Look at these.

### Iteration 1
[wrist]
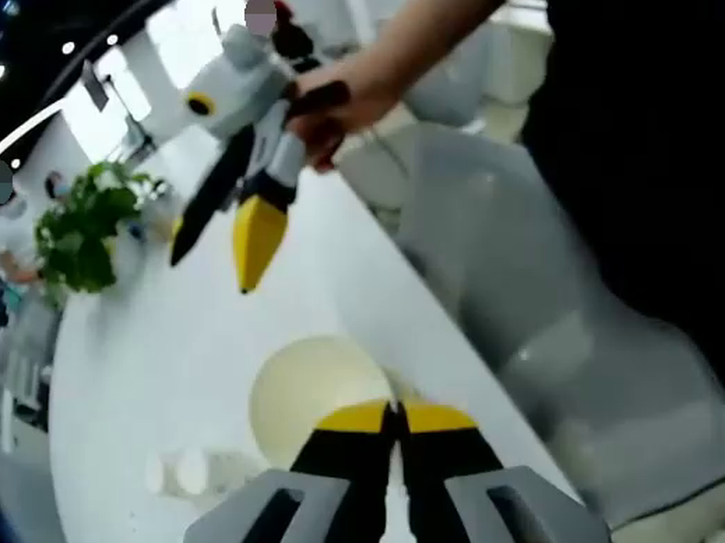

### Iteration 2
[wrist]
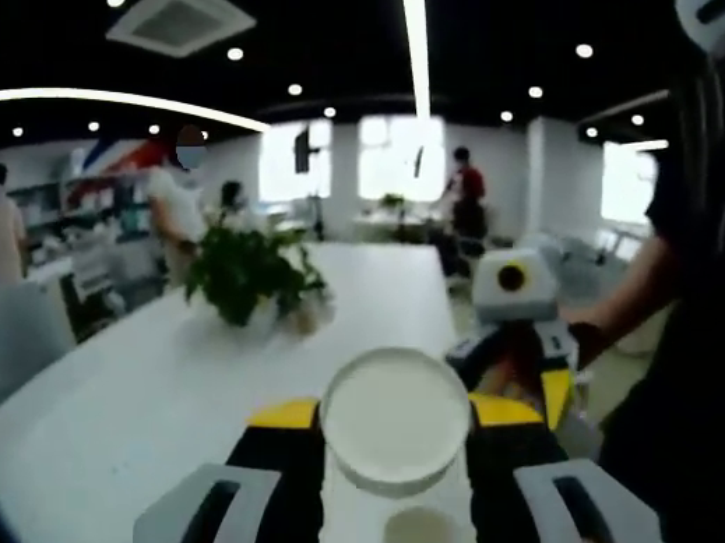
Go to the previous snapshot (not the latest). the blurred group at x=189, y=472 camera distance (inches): 7.8
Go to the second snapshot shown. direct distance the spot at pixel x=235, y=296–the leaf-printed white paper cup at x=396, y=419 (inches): 27.6
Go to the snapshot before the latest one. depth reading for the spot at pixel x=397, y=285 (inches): 13.8
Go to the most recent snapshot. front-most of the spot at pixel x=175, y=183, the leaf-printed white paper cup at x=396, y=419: leaf-printed white paper cup at x=396, y=419
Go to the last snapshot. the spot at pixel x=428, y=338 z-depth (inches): 31.2
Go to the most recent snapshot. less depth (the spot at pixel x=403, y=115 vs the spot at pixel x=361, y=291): spot at pixel x=361, y=291
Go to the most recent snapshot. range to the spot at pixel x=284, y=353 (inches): 28.7
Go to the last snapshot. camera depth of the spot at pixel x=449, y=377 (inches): 4.0
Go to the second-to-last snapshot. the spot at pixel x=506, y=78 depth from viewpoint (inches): 72.0
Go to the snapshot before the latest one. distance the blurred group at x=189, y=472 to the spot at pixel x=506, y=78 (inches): 107.5
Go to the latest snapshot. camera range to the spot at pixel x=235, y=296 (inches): 27.8
